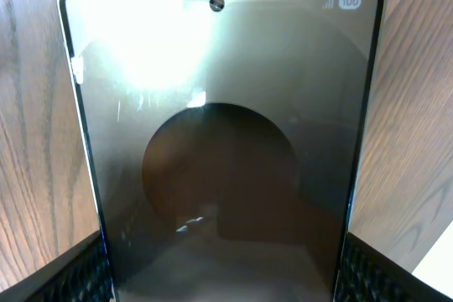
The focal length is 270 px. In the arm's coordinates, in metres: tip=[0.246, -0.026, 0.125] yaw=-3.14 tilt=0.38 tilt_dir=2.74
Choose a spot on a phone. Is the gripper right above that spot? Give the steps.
Phone: at (222, 83)
Where the gripper would land: (226, 248)
Error right in the picture ≈ 0.004 m
Error up in the picture ≈ 0.054 m
Picture right, in the arm's axes = (cos(yaw), sin(yaw)) = (cos(-3.14), sin(-3.14)) = (-1.000, -0.002)
Picture up, in the arm's axes = (-sin(yaw), cos(yaw)) = (0.002, -1.000)
Move = error right × picture right + error up × picture up = 0.004 × (-1.000, -0.002) + 0.054 × (0.002, -1.000) = (-0.004, -0.054) m
New position = tip + move = (0.246, -0.026) + (-0.004, -0.054) = (0.242, -0.080) m
Distance to move = √((-0.004)² + (-0.054)²) = 0.054 m
Lined up (within 0.02 m)? 0.054 ≥ 0.02, so no
